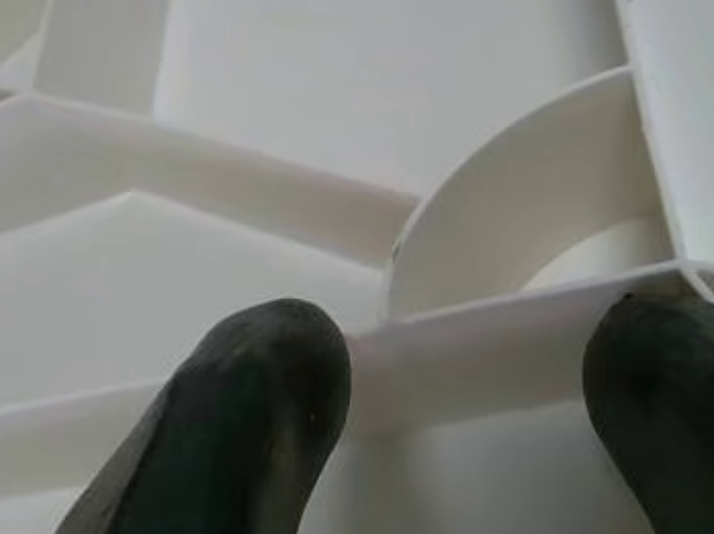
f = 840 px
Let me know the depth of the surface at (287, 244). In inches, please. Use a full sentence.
The depth of the surface at (287, 244) is 5.8 inches.
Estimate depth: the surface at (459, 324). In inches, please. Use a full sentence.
The surface at (459, 324) has a depth from the camera of 4.0 inches.
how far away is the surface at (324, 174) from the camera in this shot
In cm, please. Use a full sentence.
The surface at (324, 174) is at a depth of 14.2 centimeters.
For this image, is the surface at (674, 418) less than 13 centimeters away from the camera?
Yes.
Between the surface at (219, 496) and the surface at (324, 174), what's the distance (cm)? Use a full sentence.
The distance of the surface at (219, 496) from the surface at (324, 174) is about 8.4 centimeters.
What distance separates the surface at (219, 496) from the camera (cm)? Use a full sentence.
In this image, the depth of the surface at (219, 496) is roughly 6.5 centimeters.
